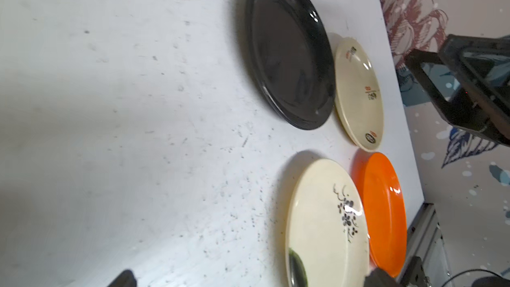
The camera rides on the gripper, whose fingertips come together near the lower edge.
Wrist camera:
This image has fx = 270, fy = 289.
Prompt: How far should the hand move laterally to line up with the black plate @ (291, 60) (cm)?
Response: 4.3 cm right

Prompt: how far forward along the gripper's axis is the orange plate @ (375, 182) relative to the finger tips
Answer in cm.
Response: 25.0 cm

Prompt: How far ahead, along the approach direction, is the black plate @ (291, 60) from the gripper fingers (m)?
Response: 0.222 m

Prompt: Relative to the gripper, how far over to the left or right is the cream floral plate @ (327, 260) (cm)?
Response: 7.7 cm right

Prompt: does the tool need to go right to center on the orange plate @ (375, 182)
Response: yes

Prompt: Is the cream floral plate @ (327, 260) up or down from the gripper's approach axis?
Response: down

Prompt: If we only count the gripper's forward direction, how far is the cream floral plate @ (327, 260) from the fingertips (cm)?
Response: 12.7 cm

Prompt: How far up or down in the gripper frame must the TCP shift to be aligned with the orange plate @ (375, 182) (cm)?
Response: 15.5 cm down

